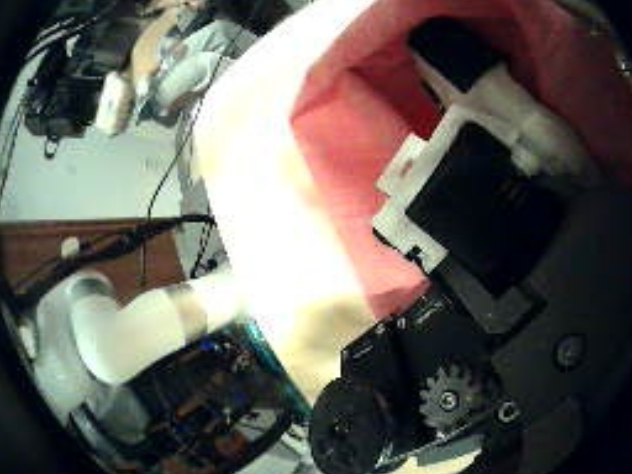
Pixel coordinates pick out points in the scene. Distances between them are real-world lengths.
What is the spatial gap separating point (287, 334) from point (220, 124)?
395 millimetres

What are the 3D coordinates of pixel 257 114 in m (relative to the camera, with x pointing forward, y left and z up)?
(0.255, 0.098, 0.194)

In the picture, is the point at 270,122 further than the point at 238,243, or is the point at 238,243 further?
the point at 238,243

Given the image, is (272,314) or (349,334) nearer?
(349,334)

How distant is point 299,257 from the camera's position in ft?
0.83

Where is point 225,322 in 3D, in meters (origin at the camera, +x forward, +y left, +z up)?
(0.297, 0.156, -0.151)

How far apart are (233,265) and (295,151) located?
218 mm

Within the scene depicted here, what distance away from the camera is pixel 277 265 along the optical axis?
27.1 cm

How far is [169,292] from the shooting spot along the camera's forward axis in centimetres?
22.7

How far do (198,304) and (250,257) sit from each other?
0.11m

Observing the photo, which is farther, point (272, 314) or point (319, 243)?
point (272, 314)

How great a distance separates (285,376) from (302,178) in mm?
412

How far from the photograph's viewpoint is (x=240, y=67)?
10.46 inches

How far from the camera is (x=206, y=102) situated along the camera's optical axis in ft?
1.05

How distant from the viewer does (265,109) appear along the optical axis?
24.7 centimetres

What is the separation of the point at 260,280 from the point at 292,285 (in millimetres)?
61

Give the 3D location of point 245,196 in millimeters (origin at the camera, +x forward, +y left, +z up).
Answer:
(283, 113, 63)

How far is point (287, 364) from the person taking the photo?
29.4 centimetres

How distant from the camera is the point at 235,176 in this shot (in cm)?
28.9

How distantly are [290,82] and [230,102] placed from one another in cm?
14.1

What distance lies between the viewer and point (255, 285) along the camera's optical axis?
29.7 centimetres
